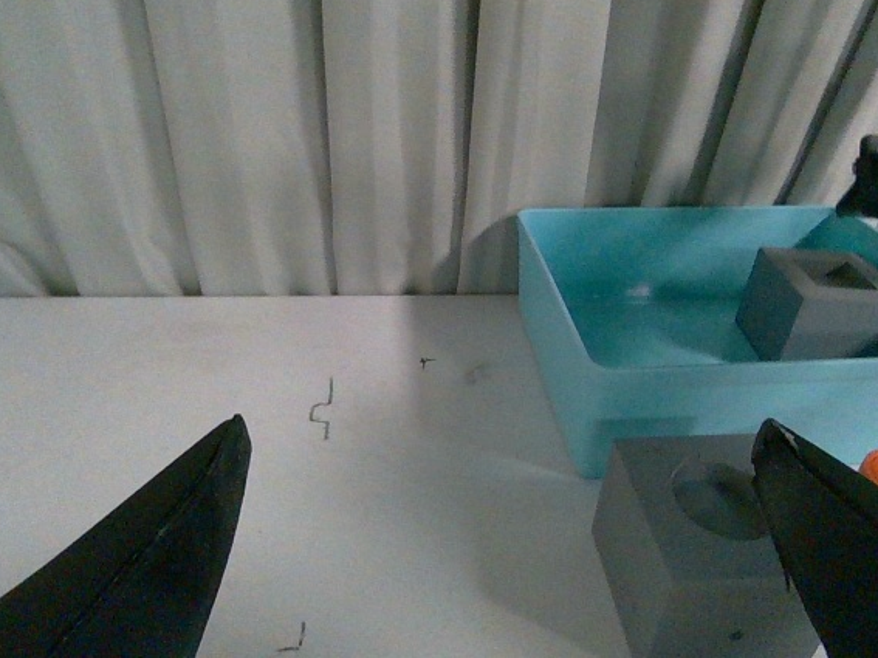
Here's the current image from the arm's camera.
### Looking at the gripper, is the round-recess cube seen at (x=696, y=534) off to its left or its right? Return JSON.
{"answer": "right"}

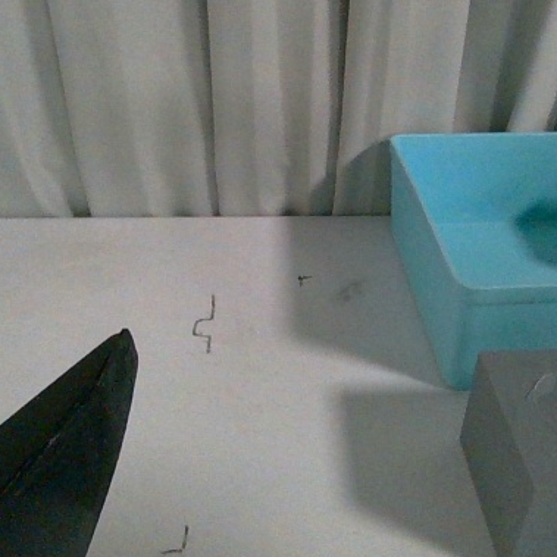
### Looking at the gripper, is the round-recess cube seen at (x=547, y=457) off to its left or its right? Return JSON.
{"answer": "right"}

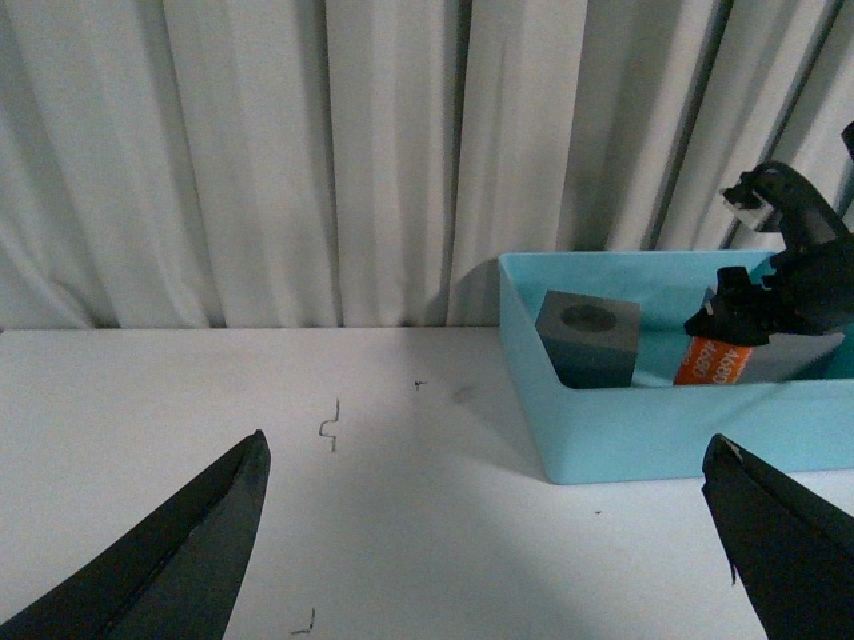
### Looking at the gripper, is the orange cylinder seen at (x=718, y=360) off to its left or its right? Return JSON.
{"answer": "right"}

